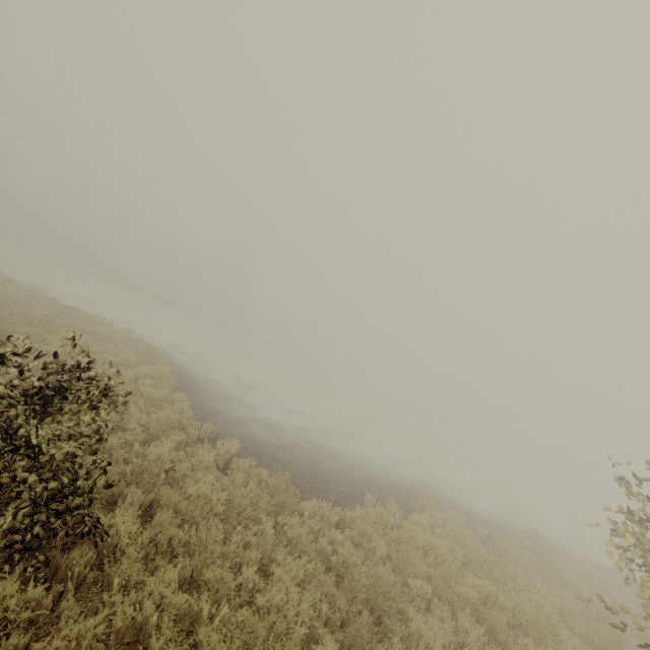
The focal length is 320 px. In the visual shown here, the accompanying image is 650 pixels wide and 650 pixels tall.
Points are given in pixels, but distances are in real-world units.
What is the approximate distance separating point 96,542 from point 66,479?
93 cm

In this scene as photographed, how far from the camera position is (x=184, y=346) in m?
22.5

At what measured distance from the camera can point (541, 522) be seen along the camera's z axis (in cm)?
1762

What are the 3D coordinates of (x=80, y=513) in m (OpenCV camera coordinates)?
(-2.71, 2.09, 3.61)

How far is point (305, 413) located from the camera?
18422 mm

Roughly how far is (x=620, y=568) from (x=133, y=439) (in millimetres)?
8860

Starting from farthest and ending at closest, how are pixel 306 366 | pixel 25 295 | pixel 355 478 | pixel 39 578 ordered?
1. pixel 306 366
2. pixel 25 295
3. pixel 355 478
4. pixel 39 578

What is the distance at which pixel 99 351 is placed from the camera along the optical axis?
1086 cm

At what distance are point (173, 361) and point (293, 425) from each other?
23.3ft

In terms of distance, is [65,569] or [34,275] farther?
[34,275]

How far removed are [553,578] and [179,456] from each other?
11.1 metres

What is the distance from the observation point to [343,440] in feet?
53.0

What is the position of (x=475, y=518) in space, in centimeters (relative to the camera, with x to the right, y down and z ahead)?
(596, 764, 1284)

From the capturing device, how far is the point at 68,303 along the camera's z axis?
19.6 metres

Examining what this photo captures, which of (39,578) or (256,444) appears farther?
(256,444)

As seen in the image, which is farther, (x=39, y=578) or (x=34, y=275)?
(x=34, y=275)

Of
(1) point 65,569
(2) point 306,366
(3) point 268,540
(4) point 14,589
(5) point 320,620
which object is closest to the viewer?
(4) point 14,589
